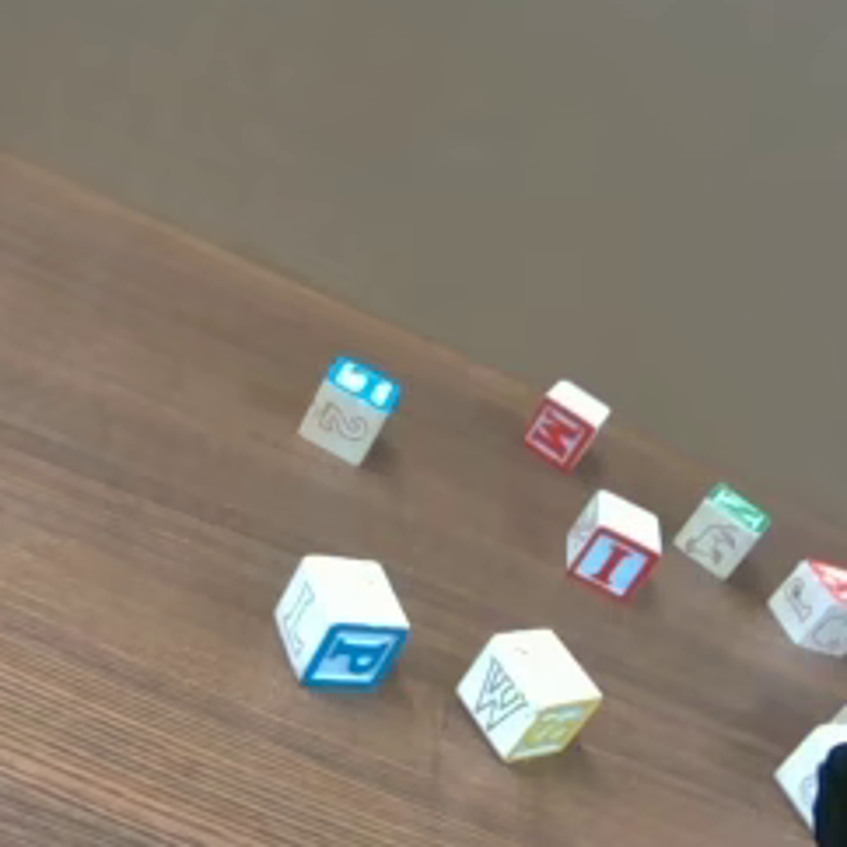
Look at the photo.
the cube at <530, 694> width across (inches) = 1.5
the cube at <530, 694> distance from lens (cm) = 36.6
